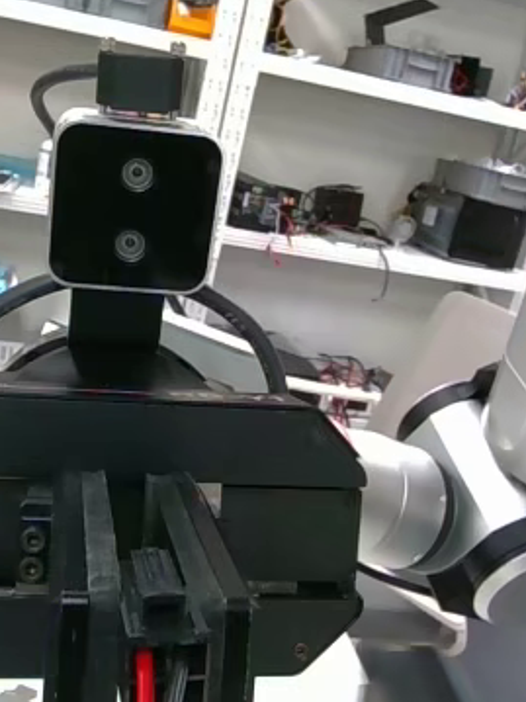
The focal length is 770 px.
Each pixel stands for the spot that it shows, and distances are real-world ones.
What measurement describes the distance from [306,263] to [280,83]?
2.289 ft

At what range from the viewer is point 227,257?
2.988 m

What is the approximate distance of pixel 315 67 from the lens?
102.07 inches

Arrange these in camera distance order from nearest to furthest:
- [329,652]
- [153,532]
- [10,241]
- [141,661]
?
[141,661] → [153,532] → [329,652] → [10,241]

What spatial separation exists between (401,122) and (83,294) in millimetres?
3057

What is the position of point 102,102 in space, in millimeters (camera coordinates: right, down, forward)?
(-42, -65, 194)

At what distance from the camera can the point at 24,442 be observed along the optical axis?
0.575 feet

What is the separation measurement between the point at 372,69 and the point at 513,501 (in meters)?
2.563

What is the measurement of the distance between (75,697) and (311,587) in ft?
0.290

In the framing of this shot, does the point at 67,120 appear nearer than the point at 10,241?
Yes

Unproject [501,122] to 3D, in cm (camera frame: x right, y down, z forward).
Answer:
(86.9, -84.2, 288.3)

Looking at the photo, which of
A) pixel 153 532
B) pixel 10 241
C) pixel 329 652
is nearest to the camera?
pixel 153 532

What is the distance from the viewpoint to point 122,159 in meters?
0.188

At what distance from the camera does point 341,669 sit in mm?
811

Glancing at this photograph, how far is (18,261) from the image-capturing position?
2.671m

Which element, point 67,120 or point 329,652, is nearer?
point 67,120

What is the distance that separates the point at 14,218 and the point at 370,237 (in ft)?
4.509

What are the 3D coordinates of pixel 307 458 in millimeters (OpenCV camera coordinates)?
(11, 26, 191)

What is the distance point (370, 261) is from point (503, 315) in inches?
54.90

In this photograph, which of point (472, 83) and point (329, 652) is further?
point (472, 83)

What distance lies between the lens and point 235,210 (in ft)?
8.953

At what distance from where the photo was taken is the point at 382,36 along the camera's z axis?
2.871 m

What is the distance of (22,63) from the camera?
255.0 centimetres
